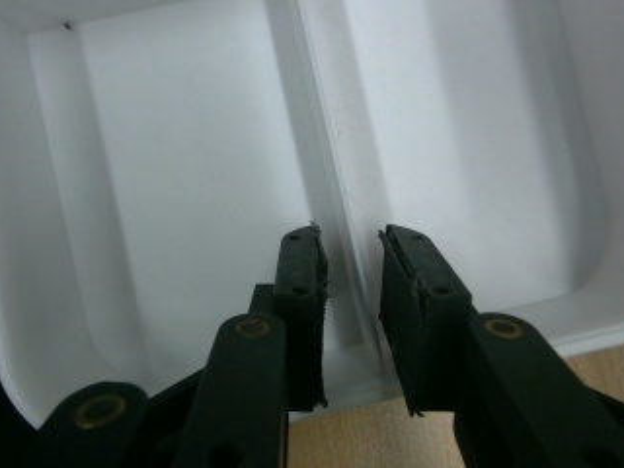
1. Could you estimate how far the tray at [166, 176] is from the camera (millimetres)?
133 millimetres
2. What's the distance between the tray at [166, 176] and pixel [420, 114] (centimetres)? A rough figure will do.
8 centimetres
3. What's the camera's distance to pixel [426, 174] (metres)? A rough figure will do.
0.13 metres
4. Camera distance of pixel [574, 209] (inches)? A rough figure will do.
5 inches
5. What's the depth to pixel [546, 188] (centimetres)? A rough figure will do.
14 centimetres
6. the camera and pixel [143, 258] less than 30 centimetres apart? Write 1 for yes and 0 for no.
1
